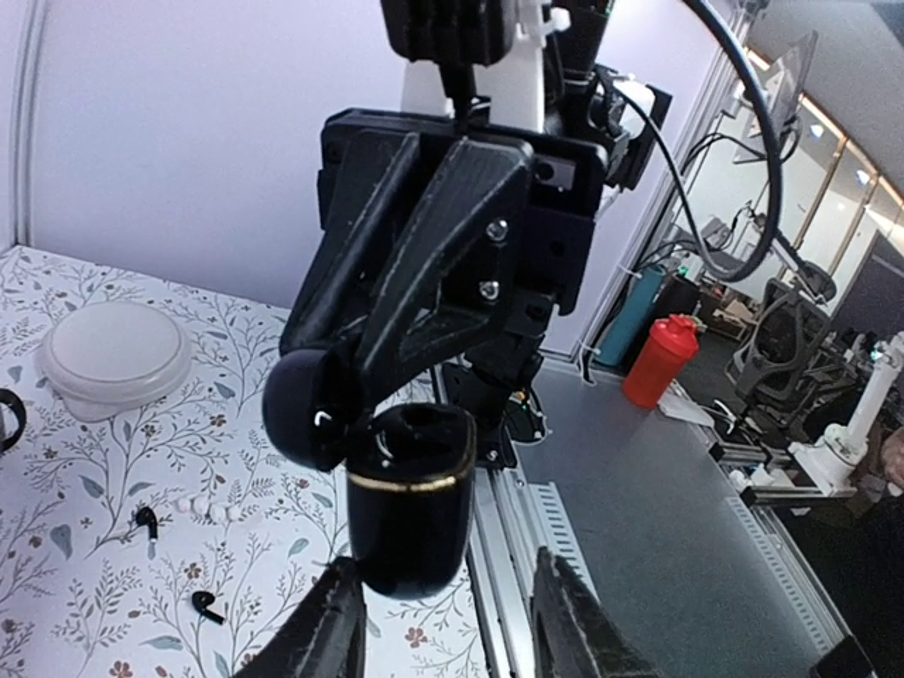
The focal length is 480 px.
What offset, measured in the gripper's frame, separates the fingertips from the black earbud located at (202, 599)? In inches, please. No need to be exact. Leave out the unit. Count right and up and forward as positive.
-7, -8, 4
